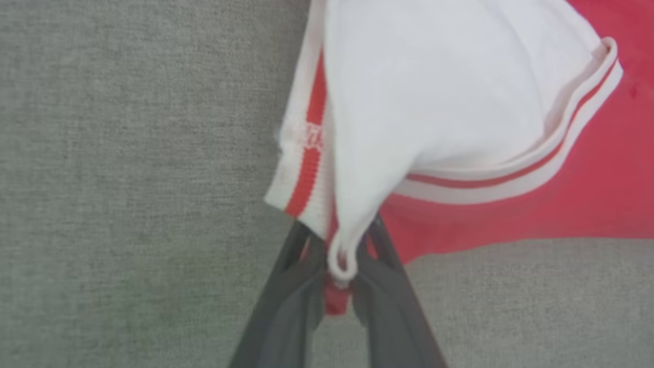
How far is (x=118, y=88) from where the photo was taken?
14.7 cm

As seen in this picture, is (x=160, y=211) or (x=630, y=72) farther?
(x=630, y=72)

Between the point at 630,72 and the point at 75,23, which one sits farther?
the point at 630,72

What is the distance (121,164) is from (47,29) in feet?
0.18

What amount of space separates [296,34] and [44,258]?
0.404 feet

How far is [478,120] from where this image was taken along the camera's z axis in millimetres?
100

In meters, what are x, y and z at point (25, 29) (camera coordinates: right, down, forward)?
(-0.107, -0.055, 0.144)

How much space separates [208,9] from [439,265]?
0.466ft

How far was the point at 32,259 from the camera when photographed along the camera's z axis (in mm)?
137

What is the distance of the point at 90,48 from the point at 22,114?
33mm

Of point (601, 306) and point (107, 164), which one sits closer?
point (107, 164)

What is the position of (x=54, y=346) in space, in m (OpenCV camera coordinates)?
(-0.092, 0.055, 0.137)

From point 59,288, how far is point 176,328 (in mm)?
41

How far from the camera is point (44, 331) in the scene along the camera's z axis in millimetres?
136

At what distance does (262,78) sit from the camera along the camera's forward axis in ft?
0.52

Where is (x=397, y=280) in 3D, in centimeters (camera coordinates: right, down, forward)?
(1.4, 1.9, 7.5)

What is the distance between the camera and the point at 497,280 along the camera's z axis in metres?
0.17

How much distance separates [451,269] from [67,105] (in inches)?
6.40

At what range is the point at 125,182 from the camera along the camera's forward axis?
0.473ft

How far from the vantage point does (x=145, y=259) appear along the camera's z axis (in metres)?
0.14

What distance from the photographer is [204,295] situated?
0.15m
